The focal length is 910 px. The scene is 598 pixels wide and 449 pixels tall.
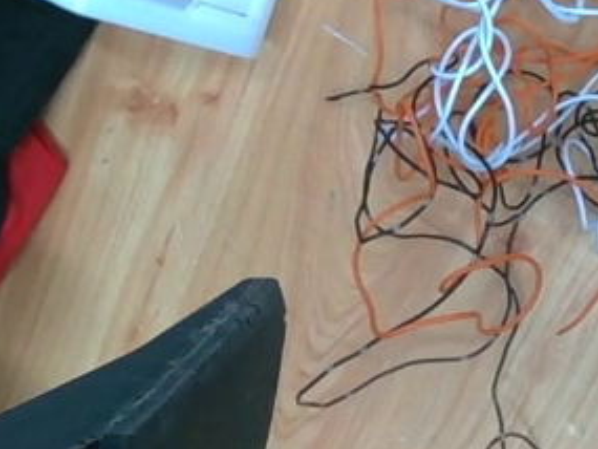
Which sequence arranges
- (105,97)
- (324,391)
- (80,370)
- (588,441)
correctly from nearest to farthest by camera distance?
(588,441)
(324,391)
(105,97)
(80,370)

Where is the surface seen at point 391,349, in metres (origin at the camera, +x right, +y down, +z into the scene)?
(0.039, 0.051, 0.372)

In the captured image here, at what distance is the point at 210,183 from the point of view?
0.399 metres

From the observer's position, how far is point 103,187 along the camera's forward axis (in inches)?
16.70

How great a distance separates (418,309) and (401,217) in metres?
0.038

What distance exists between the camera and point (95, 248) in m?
0.431

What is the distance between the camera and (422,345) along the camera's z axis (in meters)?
0.366

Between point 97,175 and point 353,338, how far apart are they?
5.44 inches

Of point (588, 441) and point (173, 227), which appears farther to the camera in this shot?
point (173, 227)

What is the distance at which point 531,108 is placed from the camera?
1.089 ft

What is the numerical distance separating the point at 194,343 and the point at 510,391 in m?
0.257

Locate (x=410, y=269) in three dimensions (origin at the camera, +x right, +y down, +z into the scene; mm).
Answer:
(45, 18, 363)

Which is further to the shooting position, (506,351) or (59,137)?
(59,137)

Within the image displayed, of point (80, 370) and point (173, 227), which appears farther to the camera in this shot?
point (80, 370)

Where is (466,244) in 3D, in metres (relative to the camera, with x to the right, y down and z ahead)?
(0.066, 0.008, 0.351)

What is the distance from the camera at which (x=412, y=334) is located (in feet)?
1.204

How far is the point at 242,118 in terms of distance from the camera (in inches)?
15.27

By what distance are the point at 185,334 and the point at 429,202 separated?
0.244m

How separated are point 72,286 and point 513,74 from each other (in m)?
0.227

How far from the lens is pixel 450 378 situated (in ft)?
1.189

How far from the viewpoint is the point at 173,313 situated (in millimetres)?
418

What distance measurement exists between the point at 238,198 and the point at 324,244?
0.043 m

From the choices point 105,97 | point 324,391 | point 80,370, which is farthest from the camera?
point 80,370
